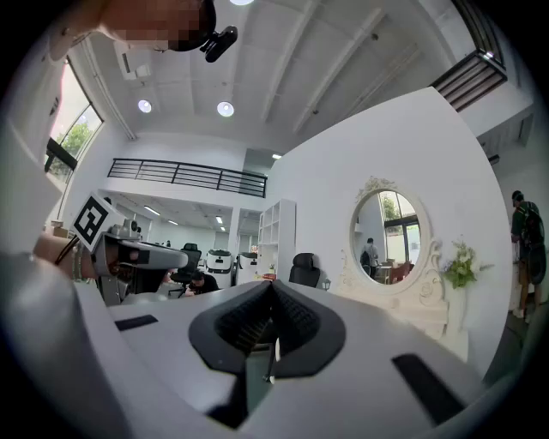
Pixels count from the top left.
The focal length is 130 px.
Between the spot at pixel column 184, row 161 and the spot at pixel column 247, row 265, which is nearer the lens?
spot at pixel column 247, row 265
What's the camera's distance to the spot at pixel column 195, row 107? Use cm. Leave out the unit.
339
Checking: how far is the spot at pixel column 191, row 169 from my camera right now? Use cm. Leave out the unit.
371
